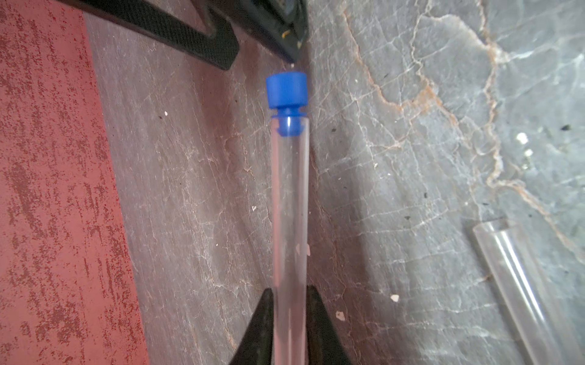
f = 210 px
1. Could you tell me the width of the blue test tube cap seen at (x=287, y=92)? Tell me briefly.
1.5 centimeters or so.
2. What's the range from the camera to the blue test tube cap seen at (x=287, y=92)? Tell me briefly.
About 7.4 centimeters from the camera.
